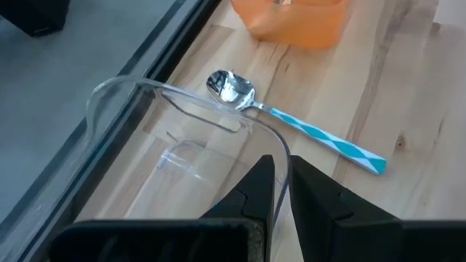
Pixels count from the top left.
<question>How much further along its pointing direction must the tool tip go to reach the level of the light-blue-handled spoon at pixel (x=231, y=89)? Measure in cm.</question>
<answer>17.7</answer>
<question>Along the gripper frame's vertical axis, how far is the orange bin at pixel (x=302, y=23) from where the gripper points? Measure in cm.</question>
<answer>up 5.9</answer>
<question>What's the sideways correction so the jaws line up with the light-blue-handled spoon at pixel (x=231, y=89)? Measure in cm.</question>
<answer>left 3.9</answer>
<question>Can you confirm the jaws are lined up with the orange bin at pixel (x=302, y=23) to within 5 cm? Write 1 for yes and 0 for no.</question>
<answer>0</answer>
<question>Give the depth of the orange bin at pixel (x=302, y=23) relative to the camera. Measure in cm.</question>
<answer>27.1</answer>
